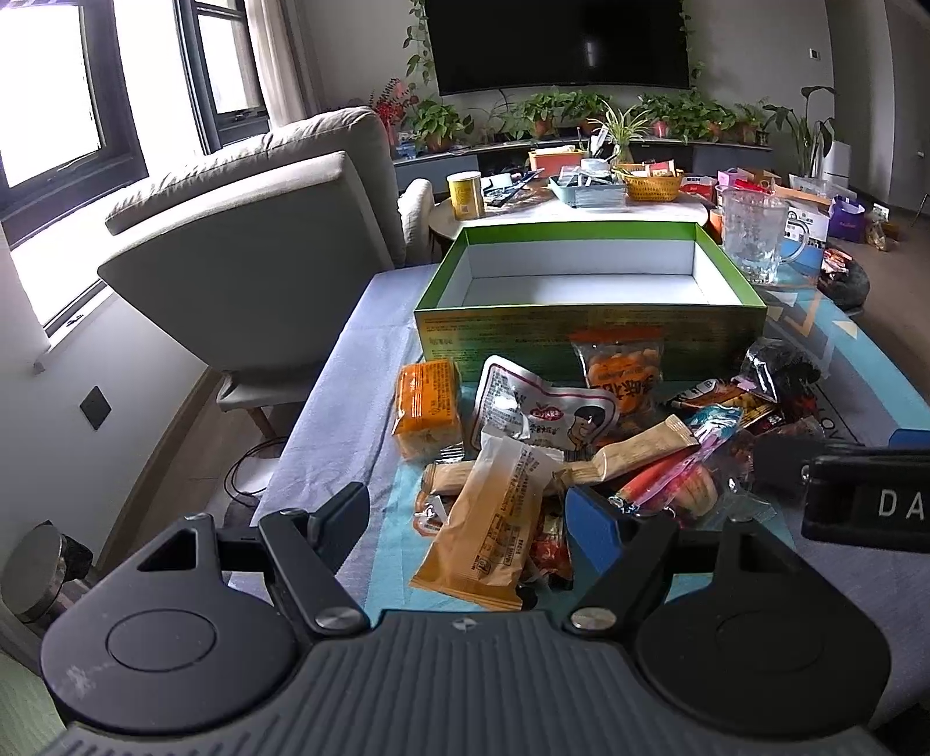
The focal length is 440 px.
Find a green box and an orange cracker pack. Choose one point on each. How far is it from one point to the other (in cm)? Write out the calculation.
Green box: at (523, 339), depth ≈ 33.0 cm
Orange cracker pack: at (428, 406), depth ≈ 29.1 cm
Difference across the image ≈ 8.5 cm
Depth difference = 33.0 − 29.1 = 3.9 cm
Total distance = √(difference across the image² + depth difference²) = √(8.5² + 3.9²) = 9.4 cm
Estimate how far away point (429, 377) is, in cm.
31.5
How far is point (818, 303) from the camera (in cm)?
37.7
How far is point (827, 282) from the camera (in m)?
0.766
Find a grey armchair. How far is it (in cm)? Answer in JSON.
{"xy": [256, 243], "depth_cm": 63.9}
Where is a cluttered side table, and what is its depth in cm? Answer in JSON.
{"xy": [528, 207], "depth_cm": 106.9}
